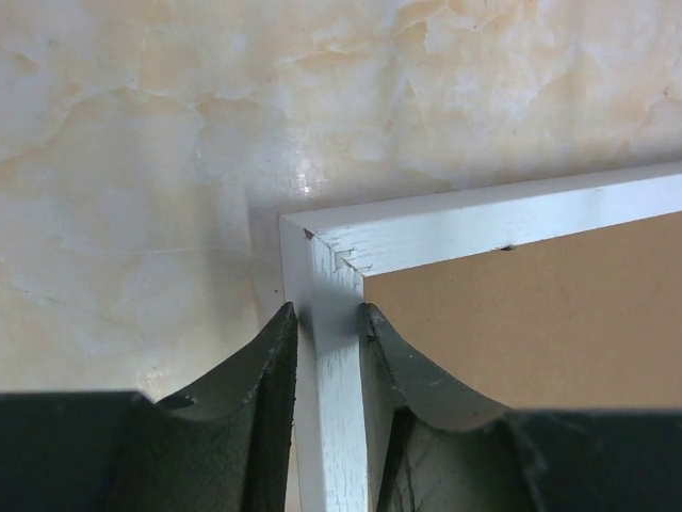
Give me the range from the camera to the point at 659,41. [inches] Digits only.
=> 8.4
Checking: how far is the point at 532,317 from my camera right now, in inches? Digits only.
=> 7.9
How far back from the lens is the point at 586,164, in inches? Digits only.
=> 8.4
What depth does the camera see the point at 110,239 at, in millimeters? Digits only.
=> 131
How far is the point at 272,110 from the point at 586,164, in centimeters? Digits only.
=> 15.1
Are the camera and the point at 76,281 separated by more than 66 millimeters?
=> yes
